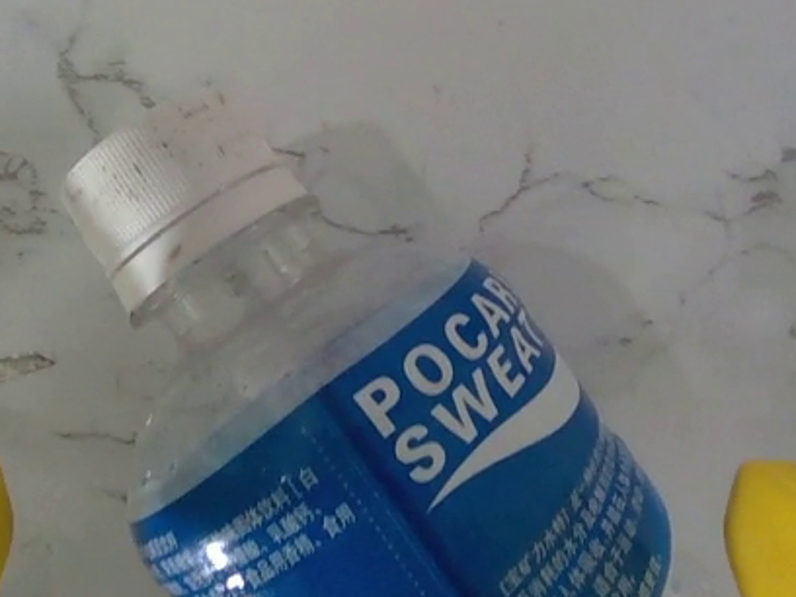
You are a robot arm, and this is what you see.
The z-distance from the camera to the Pocari Sweat bottle at (404, 508) is 8.1 cm.
The left/right gap between the gripper fingers and the Pocari Sweat bottle at (404, 508) measures 0.4 cm right.
